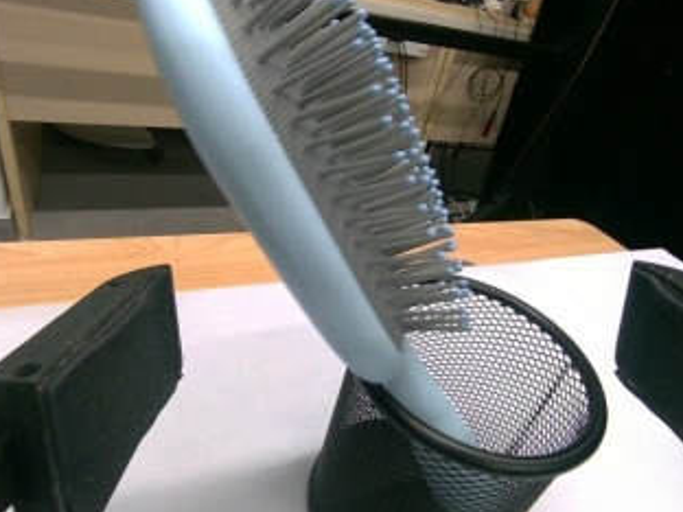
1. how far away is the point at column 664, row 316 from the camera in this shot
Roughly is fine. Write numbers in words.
eight centimetres
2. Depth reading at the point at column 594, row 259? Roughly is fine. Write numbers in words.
forty-six centimetres
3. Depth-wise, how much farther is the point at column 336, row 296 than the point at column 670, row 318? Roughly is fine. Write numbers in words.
two centimetres
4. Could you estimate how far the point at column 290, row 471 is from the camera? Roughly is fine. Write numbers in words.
twenty-two centimetres
